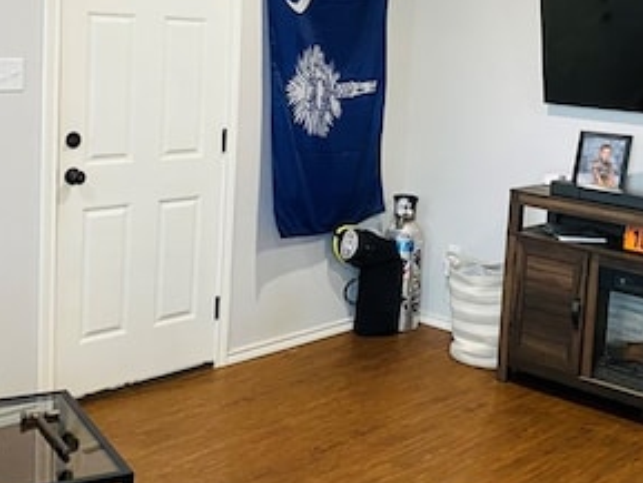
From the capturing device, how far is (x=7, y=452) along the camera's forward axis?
2.97m

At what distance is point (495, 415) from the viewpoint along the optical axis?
14.7 feet

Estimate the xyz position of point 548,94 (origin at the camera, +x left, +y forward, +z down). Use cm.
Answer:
(-107, 502, -69)

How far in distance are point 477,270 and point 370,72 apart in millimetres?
1104

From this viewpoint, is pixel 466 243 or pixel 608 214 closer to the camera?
pixel 608 214

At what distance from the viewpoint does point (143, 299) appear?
15.2 feet

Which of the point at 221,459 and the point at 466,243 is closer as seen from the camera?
the point at 221,459

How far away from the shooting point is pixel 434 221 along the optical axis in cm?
566

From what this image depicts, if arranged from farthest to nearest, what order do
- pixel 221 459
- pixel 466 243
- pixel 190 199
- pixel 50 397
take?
1. pixel 466 243
2. pixel 190 199
3. pixel 221 459
4. pixel 50 397

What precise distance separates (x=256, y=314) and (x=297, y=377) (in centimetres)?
41

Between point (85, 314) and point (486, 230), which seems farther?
point (486, 230)

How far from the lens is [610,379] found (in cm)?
453

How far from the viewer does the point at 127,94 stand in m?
4.36

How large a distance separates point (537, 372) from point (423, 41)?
1.84m

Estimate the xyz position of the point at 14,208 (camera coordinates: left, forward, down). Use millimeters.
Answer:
(1116, 4089, -128)

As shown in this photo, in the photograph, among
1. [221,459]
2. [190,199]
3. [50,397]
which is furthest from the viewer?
[190,199]

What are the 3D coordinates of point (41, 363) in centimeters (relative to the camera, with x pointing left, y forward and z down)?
(106, 431, 46)

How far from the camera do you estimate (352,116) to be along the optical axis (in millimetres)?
5265

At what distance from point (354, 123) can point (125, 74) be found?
134cm

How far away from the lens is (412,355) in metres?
5.23

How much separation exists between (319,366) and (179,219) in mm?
949

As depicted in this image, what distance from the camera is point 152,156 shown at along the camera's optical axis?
4517mm

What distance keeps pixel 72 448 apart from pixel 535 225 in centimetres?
252
